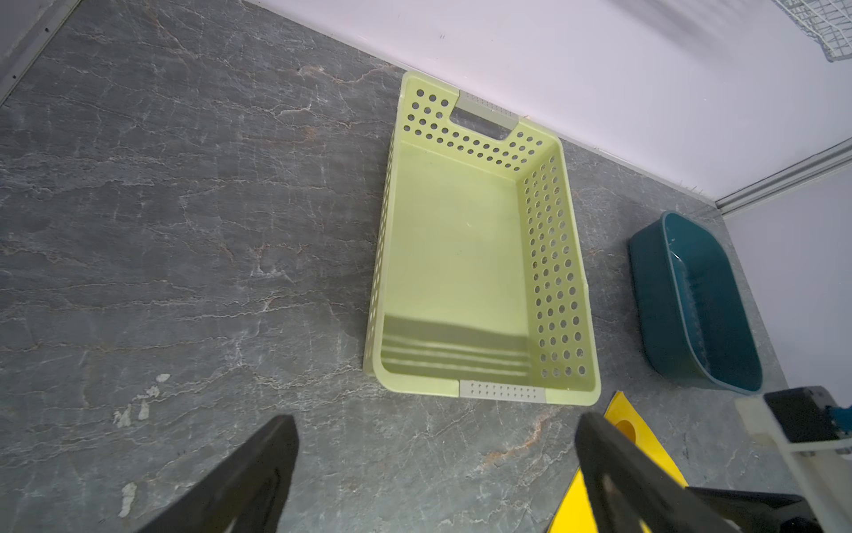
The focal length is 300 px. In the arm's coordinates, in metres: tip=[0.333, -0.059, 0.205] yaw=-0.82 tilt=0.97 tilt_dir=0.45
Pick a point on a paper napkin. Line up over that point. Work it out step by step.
Paper napkin: pixel (573, 515)
Spot straight below the gripper: (338, 424)
Gap right in the image ≈ 0.243 m
Gap up in the image ≈ -0.082 m
Image right, in the arm's axes = (cos(yaw), sin(yaw)) = (cos(-0.82), sin(-0.82)) = (0.682, -0.731)
Image up, in the arm's axes = (-sin(yaw), cos(yaw)) = (0.731, 0.682)
Move = gap right · image right + gap up · image up = 0.243 · (0.682, -0.731) + (-0.082) · (0.731, 0.682) = (0.106, -0.234) m
Target = tip + move = (0.333, -0.059) + (0.106, -0.234) = (0.439, -0.293) m
Distance to move = √(0.106² + (-0.234)²) = 0.257 m
Lined up before the move (within 0.02 m)? 0.257 ≥ 0.02, so no
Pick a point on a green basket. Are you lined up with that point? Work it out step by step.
Green basket: pixel (552, 258)
Spot straight below the gripper: (338, 424)
Gap right in the image ≈ 0.214 m
Gap up in the image ≈ 0.157 m
Image right, in the arm's axes = (cos(yaw), sin(yaw)) = (cos(-0.82), sin(-0.82)) = (0.682, -0.731)
Image up, in the arm's axes = (-sin(yaw), cos(yaw)) = (0.731, 0.682)
Move = gap right · image right + gap up · image up = 0.214 · (0.682, -0.731) + 0.157 · (0.731, 0.682) = (0.261, -0.049) m
Target = tip + move = (0.333, -0.059) + (0.261, -0.049) = (0.594, -0.108) m
Distance to move = √(0.261² + (-0.049)²) = 0.266 m
Lined up (within 0.02 m)? 0.266 ≥ 0.02, so no
